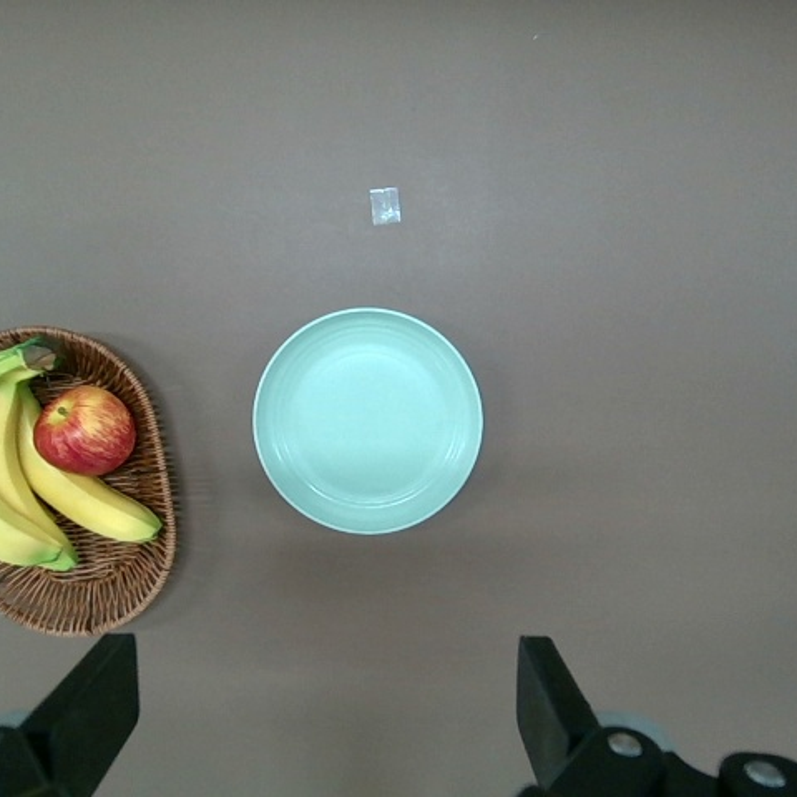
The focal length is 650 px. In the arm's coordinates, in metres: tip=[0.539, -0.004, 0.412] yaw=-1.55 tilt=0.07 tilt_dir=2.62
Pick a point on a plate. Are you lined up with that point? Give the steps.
Plate: pixel (367, 399)
Where the gripper would land: (376, 405)
Offset right in the picture ≈ -0.008 m
Offset up in the picture ≈ 0.006 m
Picture right, in the arm's axes = (cos(yaw), sin(yaw)) = (cos(-1.55), sin(-1.55)) = (0.021, -1.000)
Picture up, in the arm's axes = (-sin(yaw), cos(yaw)) = (1.000, 0.021)
Move = offset right × picture right + offset up × picture up = -0.008 × (0.021, -1.000) + 0.006 × (1.000, 0.021) = (0.006, 0.008) m
Target = tip + move = (0.539, -0.004) + (0.006, 0.008) = (0.545, 0.004) m
Distance to move = √(0.006² + 0.008²) = 0.010 m
Lined up (within 0.02 m)? 0.010 < 0.02, so yes
